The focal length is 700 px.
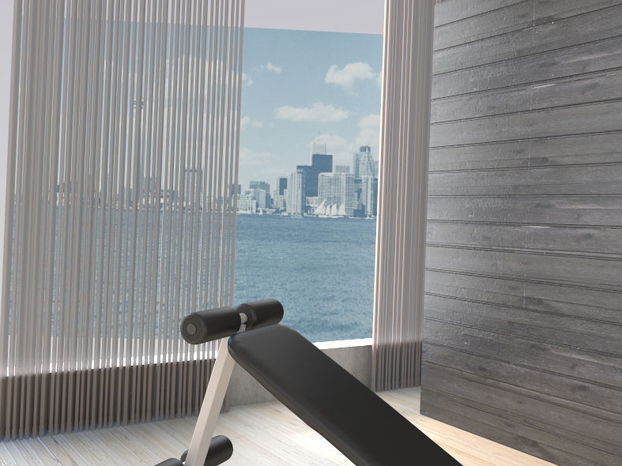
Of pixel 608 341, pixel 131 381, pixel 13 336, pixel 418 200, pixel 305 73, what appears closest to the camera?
pixel 608 341

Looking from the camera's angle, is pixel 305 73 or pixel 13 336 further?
pixel 305 73

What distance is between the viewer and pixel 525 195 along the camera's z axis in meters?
3.15

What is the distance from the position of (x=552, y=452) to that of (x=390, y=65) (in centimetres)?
227

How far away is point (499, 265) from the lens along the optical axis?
327 centimetres

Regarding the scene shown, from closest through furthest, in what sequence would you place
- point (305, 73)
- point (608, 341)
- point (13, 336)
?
point (608, 341), point (13, 336), point (305, 73)

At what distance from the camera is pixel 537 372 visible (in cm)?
308

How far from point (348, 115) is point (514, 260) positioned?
1191 inches

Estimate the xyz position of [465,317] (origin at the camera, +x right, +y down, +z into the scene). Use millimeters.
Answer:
(753, 412, 3433)

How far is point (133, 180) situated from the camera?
326cm

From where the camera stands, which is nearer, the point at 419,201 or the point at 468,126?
the point at 468,126

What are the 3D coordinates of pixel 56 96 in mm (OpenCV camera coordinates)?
(-1116, -598, 3044)

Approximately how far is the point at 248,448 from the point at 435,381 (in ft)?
3.52

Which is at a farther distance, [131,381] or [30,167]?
[131,381]

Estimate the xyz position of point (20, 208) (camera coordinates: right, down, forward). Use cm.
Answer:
(-126, -11, 301)

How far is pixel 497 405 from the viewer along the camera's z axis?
326 cm

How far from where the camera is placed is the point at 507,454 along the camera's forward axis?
3.11 m

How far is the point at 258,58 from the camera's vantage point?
3255 centimetres

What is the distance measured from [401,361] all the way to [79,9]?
263cm

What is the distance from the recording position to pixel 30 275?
3.05m

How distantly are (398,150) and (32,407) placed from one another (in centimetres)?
239

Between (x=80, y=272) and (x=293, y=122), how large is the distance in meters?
30.0

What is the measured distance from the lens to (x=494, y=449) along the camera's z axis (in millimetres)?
3163
